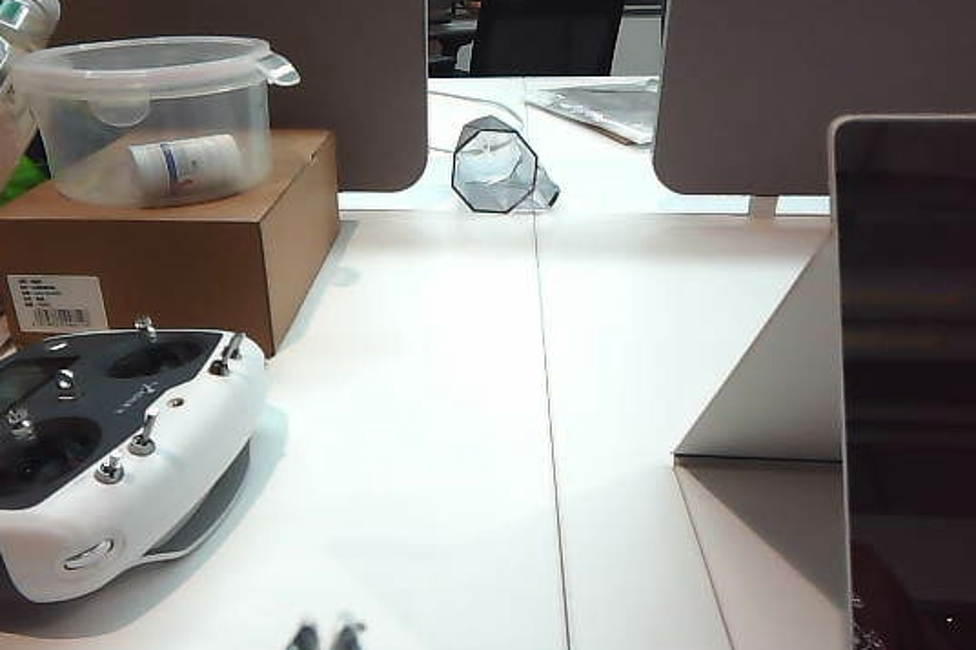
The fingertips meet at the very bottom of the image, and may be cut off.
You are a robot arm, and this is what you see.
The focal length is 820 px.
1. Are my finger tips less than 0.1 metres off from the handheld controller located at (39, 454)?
no
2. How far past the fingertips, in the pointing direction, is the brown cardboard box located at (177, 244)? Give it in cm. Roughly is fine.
37 centimetres from the fingertips.
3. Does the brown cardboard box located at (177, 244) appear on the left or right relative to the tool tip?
Left.
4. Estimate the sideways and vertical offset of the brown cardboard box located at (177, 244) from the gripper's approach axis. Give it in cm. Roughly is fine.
The gripper should go 14 centimetres left and 9 centimetres down.
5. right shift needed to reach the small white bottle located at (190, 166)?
no
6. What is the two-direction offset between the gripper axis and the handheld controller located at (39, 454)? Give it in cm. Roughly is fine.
The in-plane displacement from the gripper axis to the handheld controller located at (39, 454) amounts to 15 centimetres left and 11 centimetres down.
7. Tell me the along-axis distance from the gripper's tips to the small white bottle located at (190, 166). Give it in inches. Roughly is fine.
Still 16 inches.
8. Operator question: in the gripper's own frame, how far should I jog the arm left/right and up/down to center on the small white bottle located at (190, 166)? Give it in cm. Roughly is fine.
The sideways and vertical offset from the gripper's axis to the small white bottle located at (190, 166) is 14 centimetres left and 5 centimetres down.
